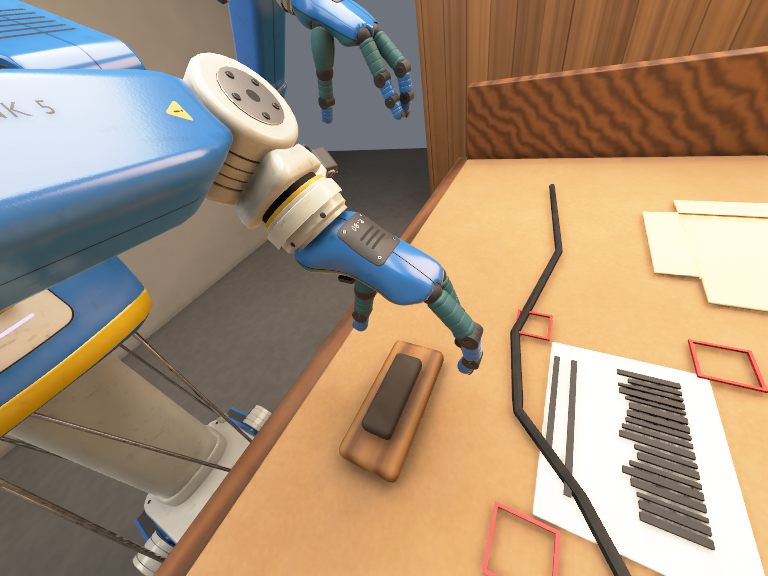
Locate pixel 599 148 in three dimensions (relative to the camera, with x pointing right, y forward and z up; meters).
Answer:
(0.536, 0.741, 0.347)

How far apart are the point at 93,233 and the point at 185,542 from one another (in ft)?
1.184

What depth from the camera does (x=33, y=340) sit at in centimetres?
30.1

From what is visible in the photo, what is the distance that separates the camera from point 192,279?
1882 mm

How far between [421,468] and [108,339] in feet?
1.288

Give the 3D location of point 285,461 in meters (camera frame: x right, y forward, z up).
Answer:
(-0.112, 0.338, -0.197)

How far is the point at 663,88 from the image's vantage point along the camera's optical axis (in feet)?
2.058

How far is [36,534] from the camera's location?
103.4 cm

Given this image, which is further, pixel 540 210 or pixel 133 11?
pixel 133 11

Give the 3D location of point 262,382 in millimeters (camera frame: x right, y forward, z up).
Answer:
(-546, 1339, -425)

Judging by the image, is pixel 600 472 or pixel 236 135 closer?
pixel 236 135

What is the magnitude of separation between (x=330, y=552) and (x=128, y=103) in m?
0.357

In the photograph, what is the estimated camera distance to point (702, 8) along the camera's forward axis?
99.5cm

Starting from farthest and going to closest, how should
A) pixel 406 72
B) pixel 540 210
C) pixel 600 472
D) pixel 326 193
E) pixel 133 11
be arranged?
1. pixel 133 11
2. pixel 540 210
3. pixel 406 72
4. pixel 600 472
5. pixel 326 193

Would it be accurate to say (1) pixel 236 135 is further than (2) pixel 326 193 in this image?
No

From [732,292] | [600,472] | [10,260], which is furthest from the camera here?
[732,292]

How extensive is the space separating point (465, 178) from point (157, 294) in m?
1.813

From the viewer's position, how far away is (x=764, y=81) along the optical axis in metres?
0.565

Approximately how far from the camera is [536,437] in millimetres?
302

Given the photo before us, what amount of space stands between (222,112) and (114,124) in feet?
0.185

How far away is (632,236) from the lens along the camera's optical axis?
20.16 inches

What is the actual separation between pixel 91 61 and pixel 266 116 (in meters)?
0.246

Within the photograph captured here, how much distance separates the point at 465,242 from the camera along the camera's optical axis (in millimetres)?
586
